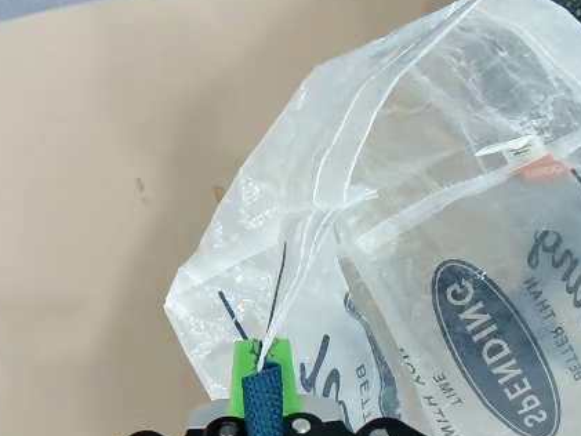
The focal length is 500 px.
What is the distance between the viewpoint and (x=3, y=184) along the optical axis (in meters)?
0.337

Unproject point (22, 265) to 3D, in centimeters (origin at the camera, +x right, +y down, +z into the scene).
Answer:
(-19.6, 3.2, 32.8)

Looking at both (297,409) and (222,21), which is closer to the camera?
(297,409)

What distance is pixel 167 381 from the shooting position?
335 millimetres

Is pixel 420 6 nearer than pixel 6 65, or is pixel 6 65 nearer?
pixel 6 65

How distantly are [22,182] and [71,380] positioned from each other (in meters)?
0.151

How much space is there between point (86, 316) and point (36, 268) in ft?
0.170

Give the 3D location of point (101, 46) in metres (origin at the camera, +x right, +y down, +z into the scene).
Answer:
(-0.157, -0.145, 0.380)

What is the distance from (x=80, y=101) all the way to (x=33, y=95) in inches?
1.60

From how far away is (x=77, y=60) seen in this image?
373mm

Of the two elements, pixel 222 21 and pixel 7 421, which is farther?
pixel 222 21

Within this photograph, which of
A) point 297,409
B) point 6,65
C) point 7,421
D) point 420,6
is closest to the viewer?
point 297,409

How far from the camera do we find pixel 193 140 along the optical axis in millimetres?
382

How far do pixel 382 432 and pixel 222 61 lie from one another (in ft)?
1.177

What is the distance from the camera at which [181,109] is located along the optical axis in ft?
1.264

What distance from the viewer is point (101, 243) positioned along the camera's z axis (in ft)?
1.137

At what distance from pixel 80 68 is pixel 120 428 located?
28.1 centimetres

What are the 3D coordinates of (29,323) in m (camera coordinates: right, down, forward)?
(-0.188, 0.073, 0.319)

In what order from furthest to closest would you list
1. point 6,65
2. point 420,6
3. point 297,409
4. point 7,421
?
point 420,6 > point 6,65 > point 7,421 > point 297,409

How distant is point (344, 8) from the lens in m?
0.448

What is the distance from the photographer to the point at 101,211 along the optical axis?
35.2 cm

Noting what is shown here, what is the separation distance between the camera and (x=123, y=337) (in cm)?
33.5

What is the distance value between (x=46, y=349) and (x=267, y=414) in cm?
27.2
